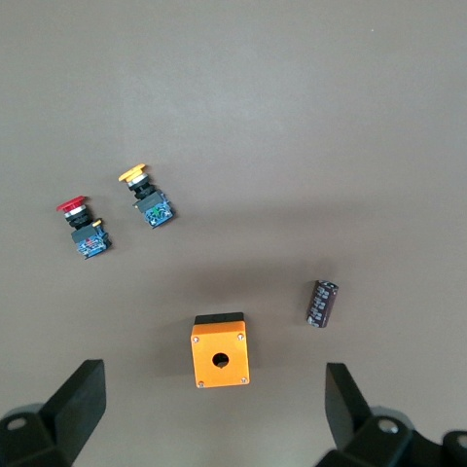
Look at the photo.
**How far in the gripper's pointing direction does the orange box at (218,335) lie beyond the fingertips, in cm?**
31.5 centimetres.

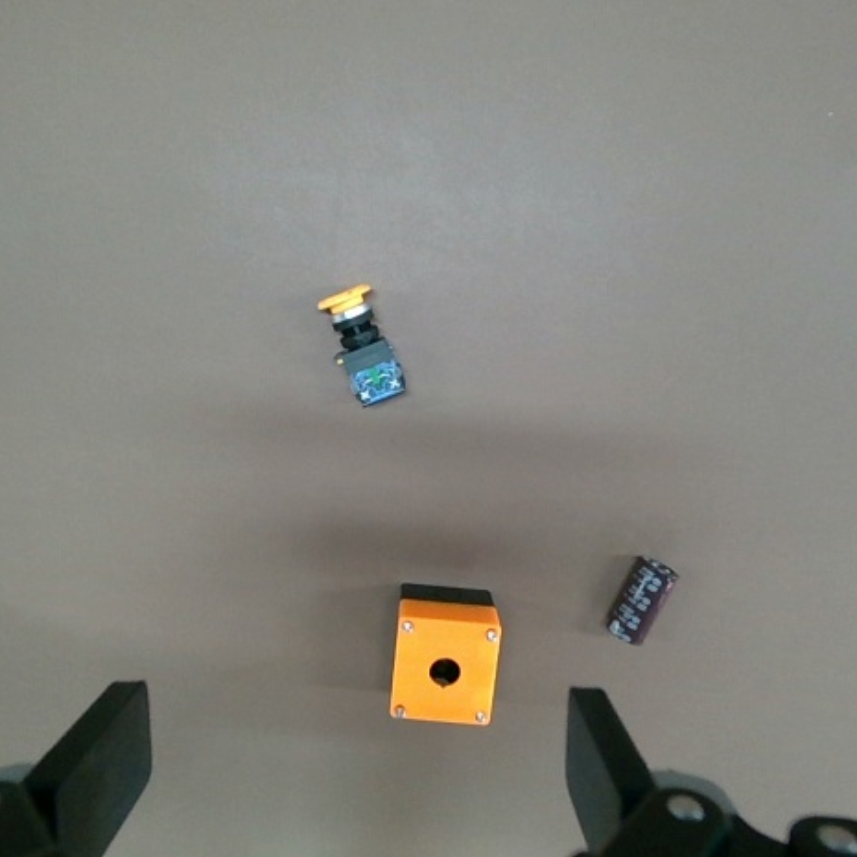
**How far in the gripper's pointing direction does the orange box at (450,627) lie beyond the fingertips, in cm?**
32.0 centimetres.

